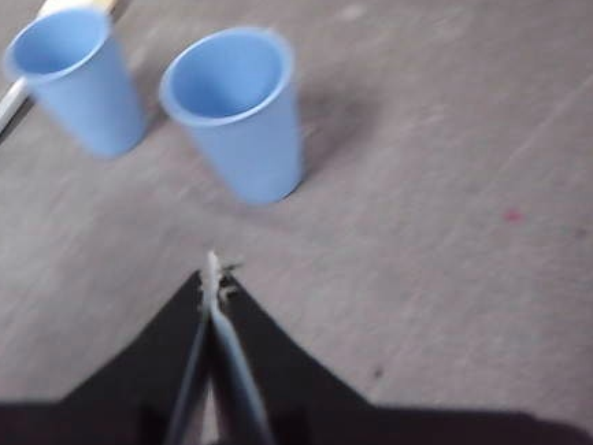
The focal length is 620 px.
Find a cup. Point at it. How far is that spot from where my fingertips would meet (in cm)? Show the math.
Where the fingertips would meet: at (212, 286), depth ≈ 13.4 cm
Cup: at (228, 91), depth ≈ 43.6 cm
Ahead = object depth − fingertip depth = 43.6 − 13.4 = 30.2 cm
Right of the fingertips ≈ 1.0 cm
Down from the fingertips ≈ -8.0 cm
Straight-line distance = √(ahead² + right² + down²) = √(30.2² + 1.0² + (-8.0)²) = 31.3 cm
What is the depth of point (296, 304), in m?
0.39
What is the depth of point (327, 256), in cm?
40.4
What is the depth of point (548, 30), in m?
0.46
